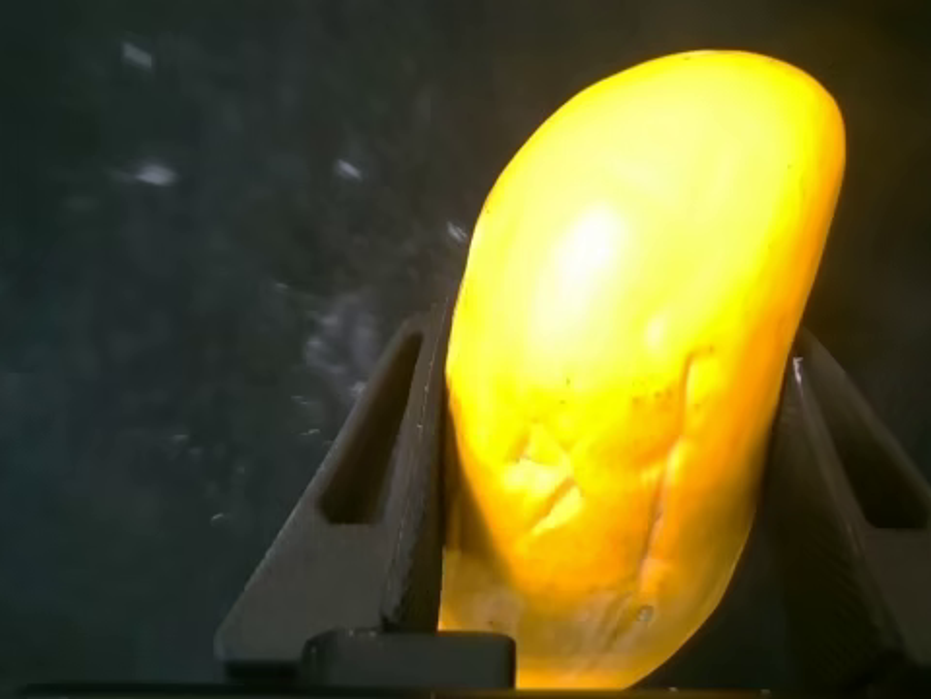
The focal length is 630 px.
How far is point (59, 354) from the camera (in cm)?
21.5
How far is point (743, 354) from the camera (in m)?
0.099
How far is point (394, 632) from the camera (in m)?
0.075
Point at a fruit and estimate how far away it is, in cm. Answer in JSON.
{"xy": [656, 220], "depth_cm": 9.5}
